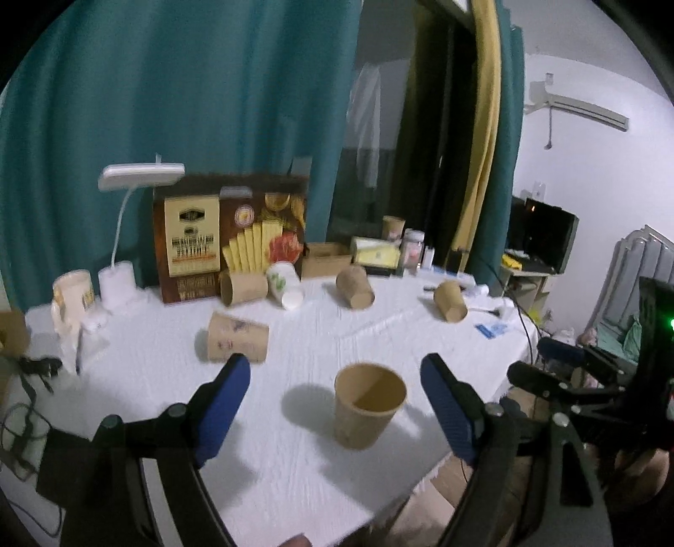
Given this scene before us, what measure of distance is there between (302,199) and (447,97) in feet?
3.625

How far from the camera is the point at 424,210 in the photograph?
1.261 m

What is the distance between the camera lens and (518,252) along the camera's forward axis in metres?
1.450

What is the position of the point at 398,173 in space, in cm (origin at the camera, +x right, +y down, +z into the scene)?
(36.5, -63.4, 132.6)

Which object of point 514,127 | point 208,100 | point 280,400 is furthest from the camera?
point 514,127

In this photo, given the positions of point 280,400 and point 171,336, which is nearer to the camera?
point 280,400

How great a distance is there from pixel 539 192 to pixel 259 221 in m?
2.069

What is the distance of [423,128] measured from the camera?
1.133 metres

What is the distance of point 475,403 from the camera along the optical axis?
0.074 metres

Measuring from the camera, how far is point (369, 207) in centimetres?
152.5

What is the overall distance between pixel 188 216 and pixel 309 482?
1.527ft

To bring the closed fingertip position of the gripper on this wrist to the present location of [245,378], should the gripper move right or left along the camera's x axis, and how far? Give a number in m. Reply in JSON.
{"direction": "left", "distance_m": 0.040}

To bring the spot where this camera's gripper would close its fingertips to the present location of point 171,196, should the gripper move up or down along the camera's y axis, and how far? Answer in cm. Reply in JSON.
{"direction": "up", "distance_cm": 20.1}

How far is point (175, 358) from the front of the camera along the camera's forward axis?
33.3 centimetres

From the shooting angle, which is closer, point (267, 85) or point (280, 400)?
point (280, 400)

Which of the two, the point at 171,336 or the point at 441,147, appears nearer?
the point at 171,336

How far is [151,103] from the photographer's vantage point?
0.336 meters

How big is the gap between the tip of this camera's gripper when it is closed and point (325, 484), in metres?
0.184

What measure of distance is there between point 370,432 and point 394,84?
5.520 feet

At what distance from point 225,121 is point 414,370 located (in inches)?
25.13

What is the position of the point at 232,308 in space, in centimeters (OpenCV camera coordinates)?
(-20.1, 4.3, 49.0)

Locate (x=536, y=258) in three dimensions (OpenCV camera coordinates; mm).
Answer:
(1460, -208, 1438)

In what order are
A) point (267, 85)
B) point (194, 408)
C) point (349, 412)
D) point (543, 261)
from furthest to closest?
point (543, 261) > point (267, 85) > point (349, 412) > point (194, 408)

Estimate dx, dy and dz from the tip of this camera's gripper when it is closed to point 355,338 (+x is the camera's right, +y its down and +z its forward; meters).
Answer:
(0.040, 0.057, 0.324)

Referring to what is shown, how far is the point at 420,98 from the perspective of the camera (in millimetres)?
1081

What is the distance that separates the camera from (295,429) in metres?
0.269

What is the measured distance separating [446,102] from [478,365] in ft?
4.170
